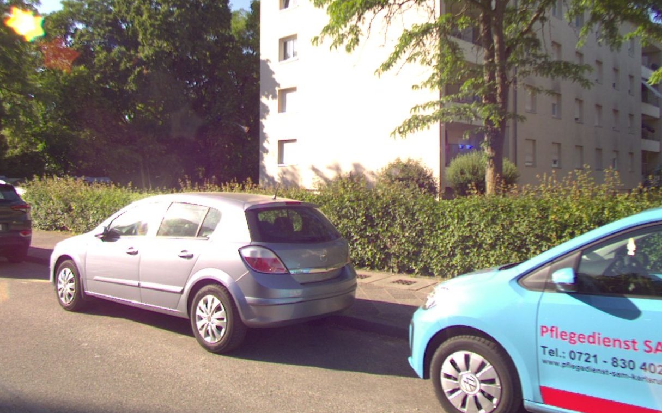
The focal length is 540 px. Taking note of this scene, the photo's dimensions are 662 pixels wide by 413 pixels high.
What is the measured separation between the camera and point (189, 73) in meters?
36.2

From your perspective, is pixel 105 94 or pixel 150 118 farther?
pixel 150 118

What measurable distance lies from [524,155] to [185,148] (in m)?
20.5

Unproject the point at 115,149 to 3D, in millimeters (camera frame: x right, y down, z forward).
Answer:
(-13095, -3332, 31975)

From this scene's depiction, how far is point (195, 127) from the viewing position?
35476mm

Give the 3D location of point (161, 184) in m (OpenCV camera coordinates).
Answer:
(-10.76, -1.36, 33.60)

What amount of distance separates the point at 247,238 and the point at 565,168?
101 feet

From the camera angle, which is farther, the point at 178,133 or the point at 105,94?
the point at 178,133

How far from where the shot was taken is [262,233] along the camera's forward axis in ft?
16.2

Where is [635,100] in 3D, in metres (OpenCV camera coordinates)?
(22.19, -7.58, 41.43)

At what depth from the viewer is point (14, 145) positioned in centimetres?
3271

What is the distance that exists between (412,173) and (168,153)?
2047 cm

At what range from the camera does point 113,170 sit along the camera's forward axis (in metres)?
33.4

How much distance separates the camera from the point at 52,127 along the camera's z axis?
28709 millimetres

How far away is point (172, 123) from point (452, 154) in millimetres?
19097

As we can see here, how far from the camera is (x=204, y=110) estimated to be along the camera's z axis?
39501 millimetres

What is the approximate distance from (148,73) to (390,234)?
101 ft

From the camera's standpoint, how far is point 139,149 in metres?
31.2

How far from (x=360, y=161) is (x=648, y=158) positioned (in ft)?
110

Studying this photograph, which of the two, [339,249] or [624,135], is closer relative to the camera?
[339,249]

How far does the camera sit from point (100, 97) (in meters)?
30.6

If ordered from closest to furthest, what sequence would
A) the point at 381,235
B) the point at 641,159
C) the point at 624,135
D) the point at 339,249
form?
the point at 339,249, the point at 381,235, the point at 624,135, the point at 641,159

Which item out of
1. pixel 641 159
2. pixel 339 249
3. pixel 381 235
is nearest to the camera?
pixel 339 249
